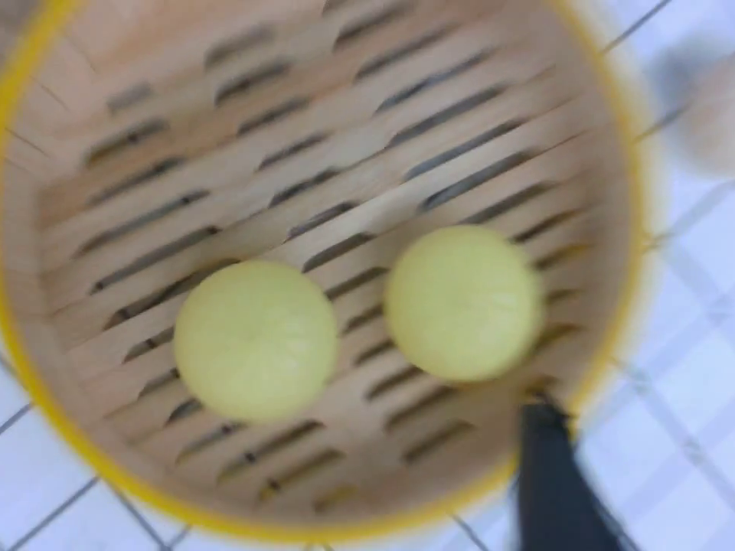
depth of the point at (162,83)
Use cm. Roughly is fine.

25 centimetres

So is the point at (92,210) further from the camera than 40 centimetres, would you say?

no

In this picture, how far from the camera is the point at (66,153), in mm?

243 millimetres

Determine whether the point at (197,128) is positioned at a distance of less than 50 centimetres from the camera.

yes

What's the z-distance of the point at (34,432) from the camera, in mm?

278 millimetres

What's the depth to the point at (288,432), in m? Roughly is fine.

0.26 metres

